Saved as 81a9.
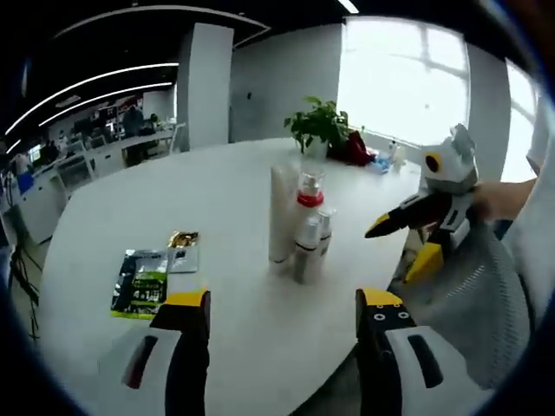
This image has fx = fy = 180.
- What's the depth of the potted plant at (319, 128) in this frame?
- ~88.3 centimeters
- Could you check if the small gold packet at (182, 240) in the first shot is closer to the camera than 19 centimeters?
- No
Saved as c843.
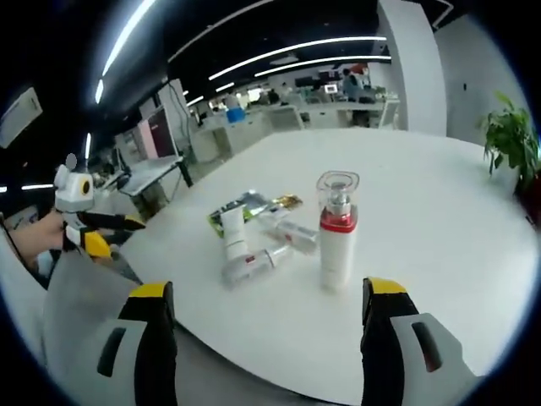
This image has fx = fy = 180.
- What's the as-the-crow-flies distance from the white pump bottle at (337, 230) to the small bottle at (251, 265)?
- ~16.0 centimeters
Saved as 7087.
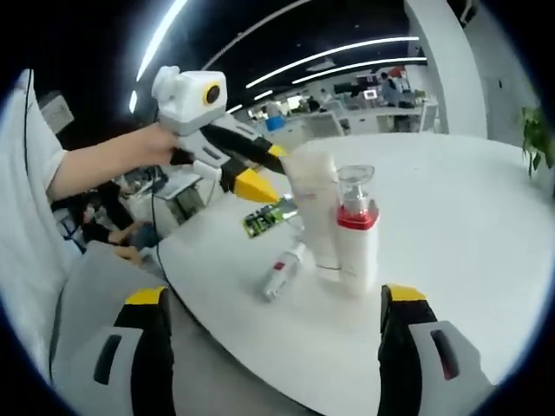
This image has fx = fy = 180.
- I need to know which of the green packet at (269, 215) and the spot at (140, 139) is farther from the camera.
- The green packet at (269, 215)
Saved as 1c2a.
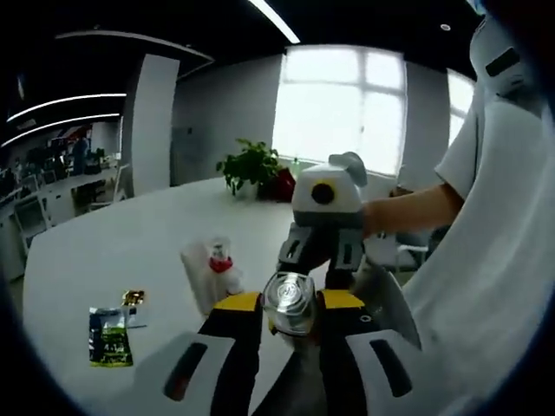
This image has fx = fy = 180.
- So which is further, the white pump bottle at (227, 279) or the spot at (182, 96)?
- The spot at (182, 96)
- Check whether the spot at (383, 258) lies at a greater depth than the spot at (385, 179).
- No
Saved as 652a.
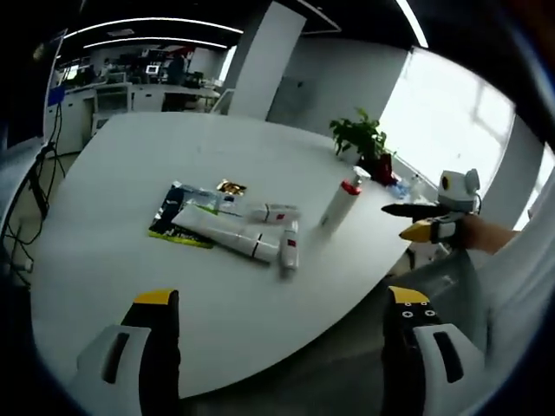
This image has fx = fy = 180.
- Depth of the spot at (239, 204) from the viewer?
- ~39.1 centimeters
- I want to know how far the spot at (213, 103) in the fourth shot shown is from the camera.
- ~267.4 centimeters
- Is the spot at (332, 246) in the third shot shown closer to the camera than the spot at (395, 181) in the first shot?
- Yes
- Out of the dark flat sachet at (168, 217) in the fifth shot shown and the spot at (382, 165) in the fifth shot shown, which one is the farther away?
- The spot at (382, 165) in the fifth shot shown
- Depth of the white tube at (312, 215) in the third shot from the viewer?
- ~20.5 centimeters
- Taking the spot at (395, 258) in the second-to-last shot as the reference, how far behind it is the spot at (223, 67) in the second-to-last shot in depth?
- ~126.1 centimeters
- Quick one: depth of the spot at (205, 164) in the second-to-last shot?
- ~306.8 centimeters
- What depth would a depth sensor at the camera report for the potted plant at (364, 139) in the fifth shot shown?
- ~92.7 centimeters
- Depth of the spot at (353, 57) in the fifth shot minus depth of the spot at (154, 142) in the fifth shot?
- ~157.2 centimeters
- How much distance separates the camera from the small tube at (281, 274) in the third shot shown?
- ~26.5 centimeters
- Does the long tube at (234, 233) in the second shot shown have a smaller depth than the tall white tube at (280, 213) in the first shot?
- No
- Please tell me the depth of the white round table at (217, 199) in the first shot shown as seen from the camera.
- ~50.3 centimeters
